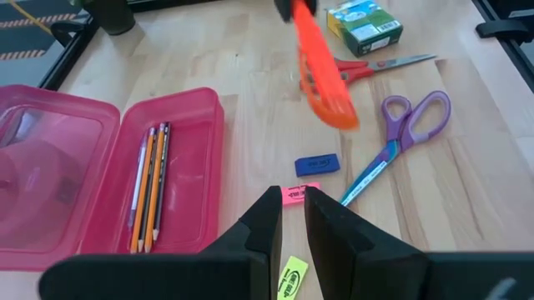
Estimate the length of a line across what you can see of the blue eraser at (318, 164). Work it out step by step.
True size ≈ 5.0 cm
Edge pixels: (295, 168), (338, 162)
Size in the image = sqrt((338 - 295)^2 + (168 - 162)^2) = 43 px
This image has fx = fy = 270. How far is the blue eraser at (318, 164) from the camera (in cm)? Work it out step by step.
Distance from the camera = focal length * true size / size in the image = 270 * 5.0 / 43 = 31.4 cm
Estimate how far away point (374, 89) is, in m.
0.367
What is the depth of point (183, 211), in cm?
31.1
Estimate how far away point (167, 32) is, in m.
0.528
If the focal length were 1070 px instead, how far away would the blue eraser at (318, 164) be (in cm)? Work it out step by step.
Distance from the camera = focal length * true size / size in the image = 1070 * 5.0 / 43 = 124.4 cm
